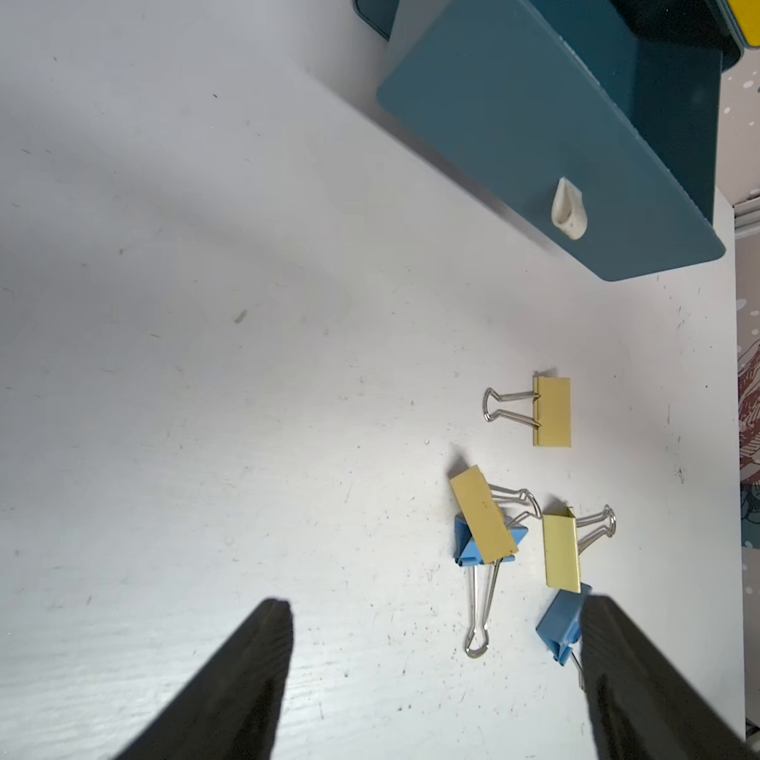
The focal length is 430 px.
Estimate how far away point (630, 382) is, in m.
0.435
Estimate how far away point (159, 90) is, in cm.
19.3
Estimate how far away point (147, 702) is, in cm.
16.9
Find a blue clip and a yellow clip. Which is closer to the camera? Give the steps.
Blue clip: at (557, 629), depth ~ 30.5 cm
Yellow clip: at (472, 492), depth ~ 26.2 cm
Depths: 26.2 < 30.5
Closer to the camera: yellow clip
